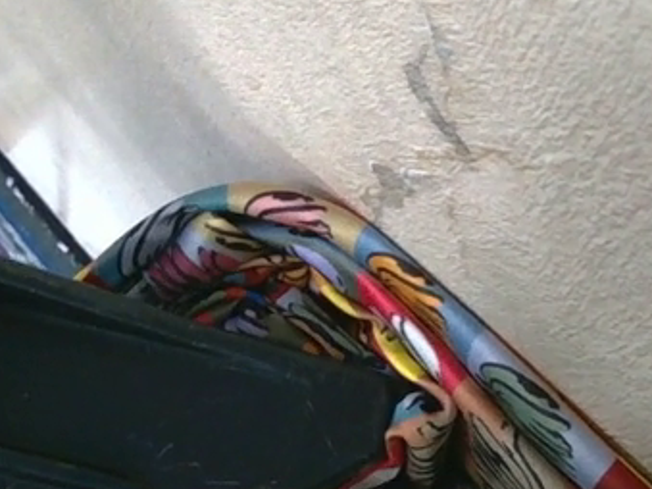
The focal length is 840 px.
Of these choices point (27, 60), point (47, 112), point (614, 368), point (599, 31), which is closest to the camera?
point (599, 31)

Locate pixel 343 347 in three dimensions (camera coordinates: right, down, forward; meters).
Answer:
(0.003, 0.016, 0.129)

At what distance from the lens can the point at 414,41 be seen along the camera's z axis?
0.08m

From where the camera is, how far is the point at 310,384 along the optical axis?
4.68 inches

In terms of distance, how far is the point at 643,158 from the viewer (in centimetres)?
6.6

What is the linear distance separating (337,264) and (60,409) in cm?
4.2

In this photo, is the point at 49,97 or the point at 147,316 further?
the point at 49,97

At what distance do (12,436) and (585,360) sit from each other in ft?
0.24

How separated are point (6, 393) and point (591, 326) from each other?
77 mm

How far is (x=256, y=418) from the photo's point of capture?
0.385 ft

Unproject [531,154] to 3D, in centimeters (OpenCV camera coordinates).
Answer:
(2.0, -0.9, 7.8)

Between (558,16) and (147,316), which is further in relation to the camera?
(147,316)

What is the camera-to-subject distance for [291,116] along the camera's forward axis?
0.12 meters

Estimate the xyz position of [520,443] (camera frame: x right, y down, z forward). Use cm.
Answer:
(2.5, 2.6, 10.5)

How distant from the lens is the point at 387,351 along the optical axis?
0.390 feet

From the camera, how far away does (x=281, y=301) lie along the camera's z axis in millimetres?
133

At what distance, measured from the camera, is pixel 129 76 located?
167mm

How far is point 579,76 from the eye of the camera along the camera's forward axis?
0.07m

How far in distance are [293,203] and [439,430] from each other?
39 millimetres

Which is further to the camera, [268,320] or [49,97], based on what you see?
[49,97]

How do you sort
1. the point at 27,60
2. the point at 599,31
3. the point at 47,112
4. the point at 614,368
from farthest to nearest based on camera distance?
the point at 47,112 > the point at 27,60 > the point at 614,368 > the point at 599,31

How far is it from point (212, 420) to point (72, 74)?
0.377 feet

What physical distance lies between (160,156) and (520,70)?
0.12m
